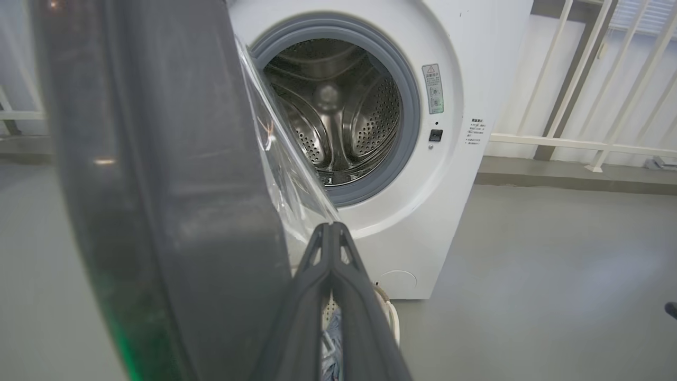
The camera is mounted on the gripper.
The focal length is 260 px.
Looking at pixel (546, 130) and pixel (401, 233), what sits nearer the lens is pixel (401, 233).
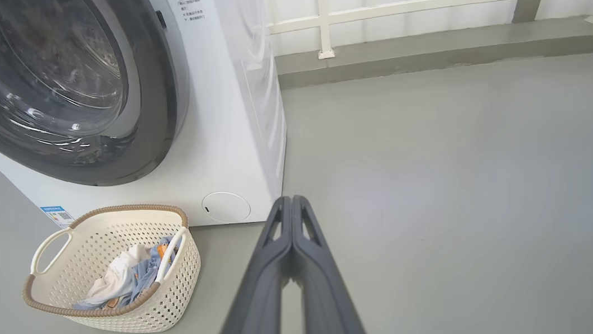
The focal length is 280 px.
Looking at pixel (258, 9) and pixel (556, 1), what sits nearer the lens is pixel (258, 9).
